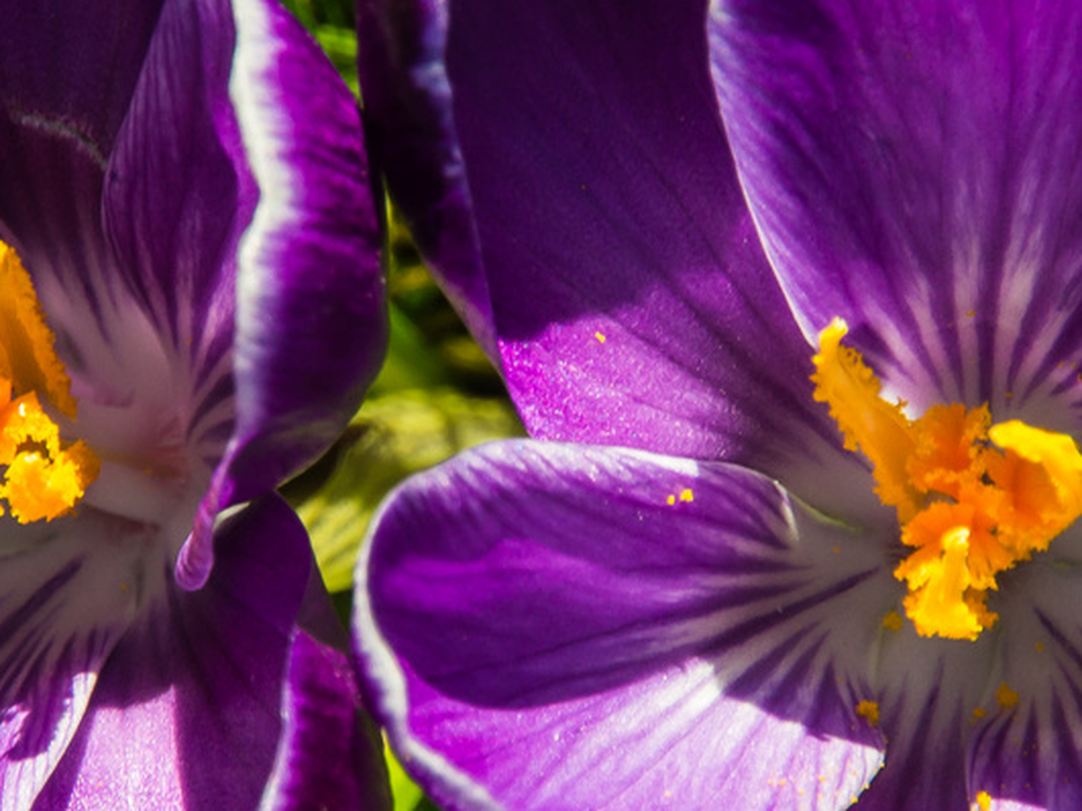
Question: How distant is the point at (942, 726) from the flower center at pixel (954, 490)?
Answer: 1.3 cm

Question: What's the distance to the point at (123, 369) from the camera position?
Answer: 15.5 cm

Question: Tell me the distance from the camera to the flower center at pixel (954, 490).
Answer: 14.3 cm

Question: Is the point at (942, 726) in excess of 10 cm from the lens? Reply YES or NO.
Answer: YES

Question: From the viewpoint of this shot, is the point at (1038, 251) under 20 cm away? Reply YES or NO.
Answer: YES

